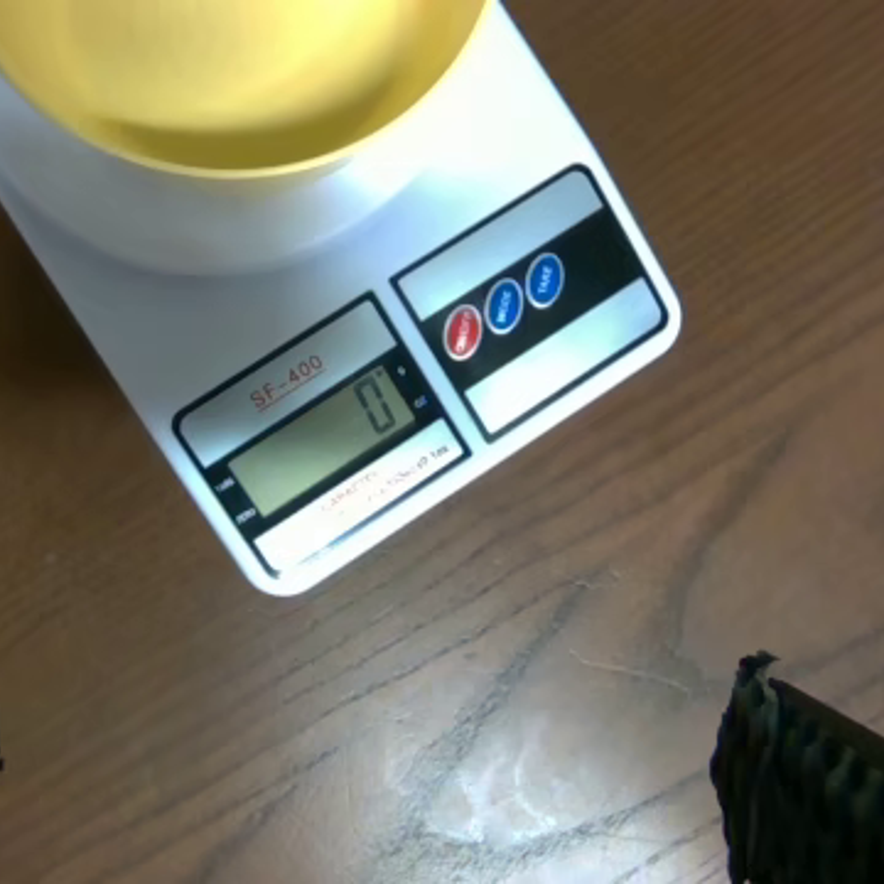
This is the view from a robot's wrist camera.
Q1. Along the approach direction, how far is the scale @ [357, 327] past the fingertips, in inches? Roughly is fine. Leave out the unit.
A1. 6

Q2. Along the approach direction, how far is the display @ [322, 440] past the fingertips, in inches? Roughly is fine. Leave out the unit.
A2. 5

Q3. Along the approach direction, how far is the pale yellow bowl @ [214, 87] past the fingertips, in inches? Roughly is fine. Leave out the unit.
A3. 6

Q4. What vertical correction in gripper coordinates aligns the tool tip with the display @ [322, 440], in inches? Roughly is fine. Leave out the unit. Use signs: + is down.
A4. 1

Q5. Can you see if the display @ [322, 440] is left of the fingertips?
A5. yes

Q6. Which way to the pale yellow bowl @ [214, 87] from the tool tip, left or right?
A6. left

